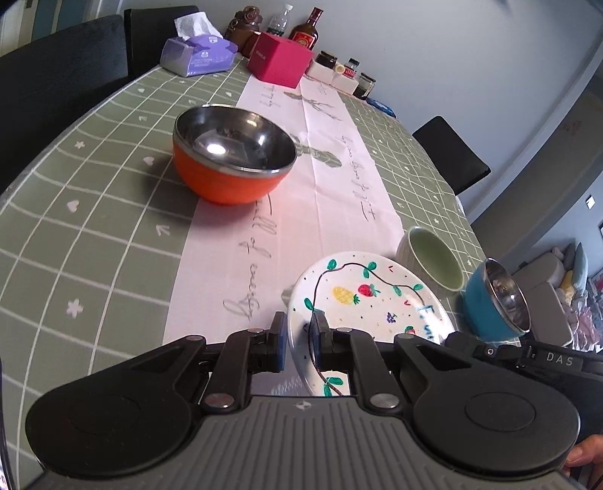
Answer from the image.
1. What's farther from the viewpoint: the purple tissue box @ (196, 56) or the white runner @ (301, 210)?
the purple tissue box
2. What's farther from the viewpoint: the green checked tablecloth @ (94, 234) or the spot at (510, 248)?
the spot at (510, 248)
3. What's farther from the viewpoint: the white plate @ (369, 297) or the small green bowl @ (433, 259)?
the small green bowl
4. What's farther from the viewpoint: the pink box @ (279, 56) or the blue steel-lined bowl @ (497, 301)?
the pink box
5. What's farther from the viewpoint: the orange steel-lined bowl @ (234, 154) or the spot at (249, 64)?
the spot at (249, 64)
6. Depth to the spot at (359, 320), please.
approximately 19.1 centimetres
